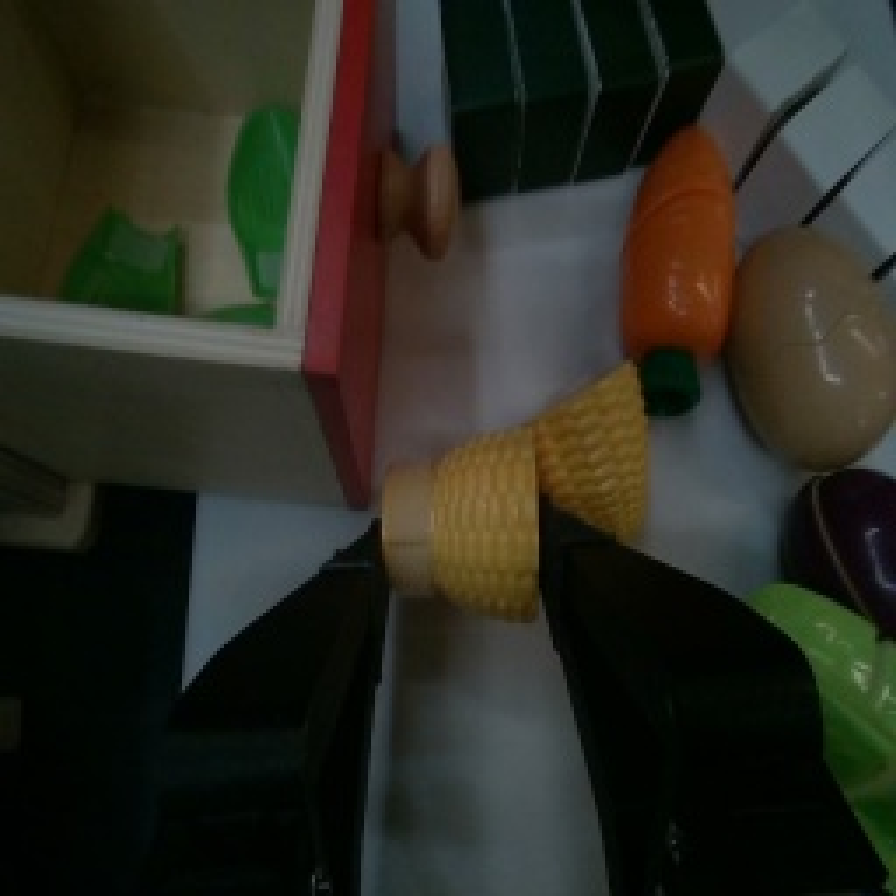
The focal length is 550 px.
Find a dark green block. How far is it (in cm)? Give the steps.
Pixel: (488, 117)
Edges: (452, 100), (518, 94)
Span in pixels = √((518 − 452)² + (100 − 94)²) = 66 px
True span ≈ 2.0 cm
Depth = focal length × true span ÷ span in pixels = 550 × 2.0 ÷ 66 = 16.7 cm
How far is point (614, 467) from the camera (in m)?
0.136
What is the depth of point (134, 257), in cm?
17.1
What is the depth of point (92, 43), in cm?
17.6
